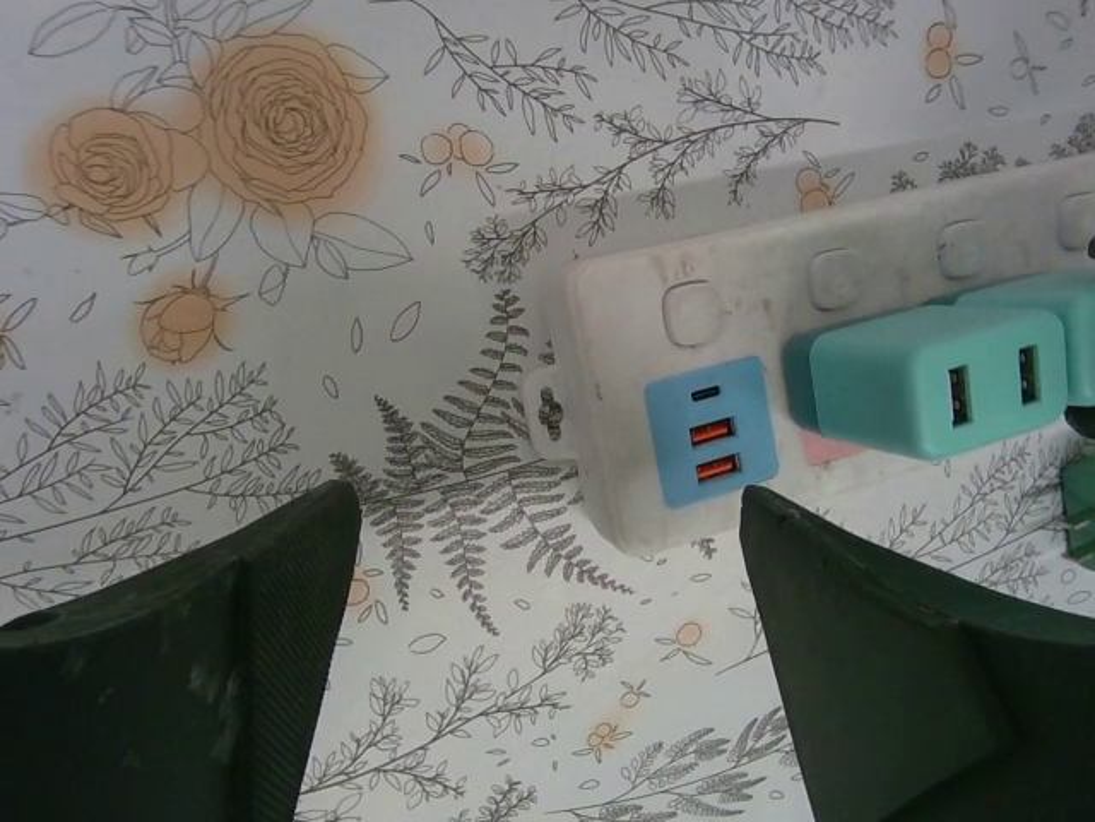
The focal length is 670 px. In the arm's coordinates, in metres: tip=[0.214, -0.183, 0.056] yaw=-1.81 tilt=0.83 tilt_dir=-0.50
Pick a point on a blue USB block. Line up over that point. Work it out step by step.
Blue USB block: pixel (710, 434)
Going straight down, the gripper lands at: (505, 466)
Offset right in the image: about 0.049 m
Offset up in the image: about 0.011 m
Image right, in the arm's axes = (cos(yaw), sin(yaw)) = (cos(-1.81), sin(-1.81)) = (-0.237, -0.972)
Image up, in the arm's axes = (-sin(yaw), cos(yaw)) = (0.972, -0.237)
Move = offset right * image right + offset up * image up = 0.049 * (-0.237, -0.972) + 0.011 * (0.972, -0.237) = (-0.001, -0.050) m
Goal = tip + move = (0.214, -0.183) + (-0.001, -0.050) = (0.213, -0.233) m
Length of the move = sqrt((-0.001)^2 + (-0.050)^2) = 0.050 m
Lined up before moving (within 0.02 m)? 0.050 >= 0.02, so no
